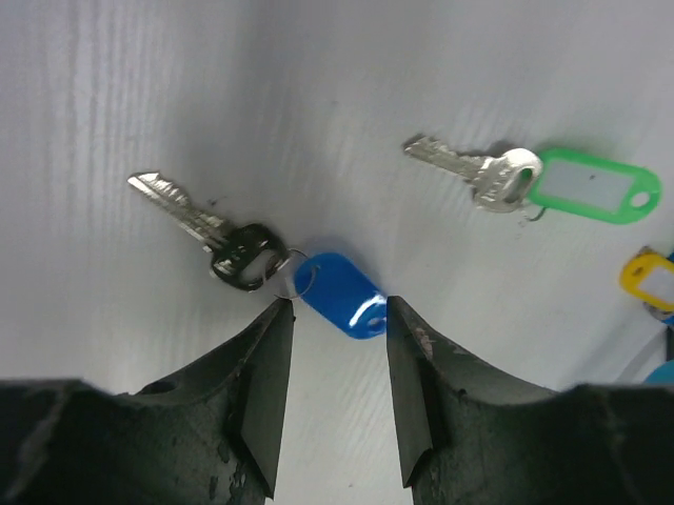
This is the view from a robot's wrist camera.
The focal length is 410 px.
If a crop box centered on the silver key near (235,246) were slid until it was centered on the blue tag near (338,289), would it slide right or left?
right

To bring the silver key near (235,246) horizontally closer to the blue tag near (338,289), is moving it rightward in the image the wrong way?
no

